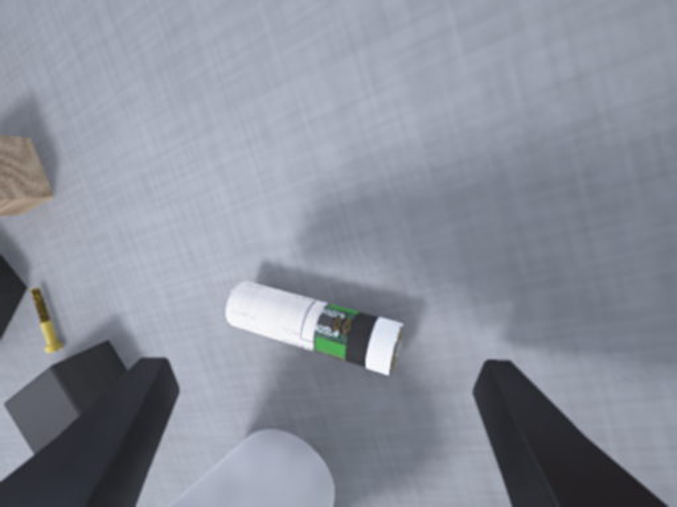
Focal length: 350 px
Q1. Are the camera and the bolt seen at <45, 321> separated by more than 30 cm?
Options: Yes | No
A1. No

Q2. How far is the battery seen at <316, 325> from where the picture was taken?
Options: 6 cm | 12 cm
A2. 12 cm

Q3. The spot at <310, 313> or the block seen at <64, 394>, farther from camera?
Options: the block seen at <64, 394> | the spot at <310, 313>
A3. the block seen at <64, 394>

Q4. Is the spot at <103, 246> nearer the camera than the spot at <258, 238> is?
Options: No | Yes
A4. No

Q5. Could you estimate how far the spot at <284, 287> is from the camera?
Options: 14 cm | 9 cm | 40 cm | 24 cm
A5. 14 cm

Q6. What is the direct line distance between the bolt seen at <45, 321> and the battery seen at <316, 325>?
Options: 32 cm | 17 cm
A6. 17 cm

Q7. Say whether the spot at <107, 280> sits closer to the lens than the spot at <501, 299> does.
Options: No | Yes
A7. No

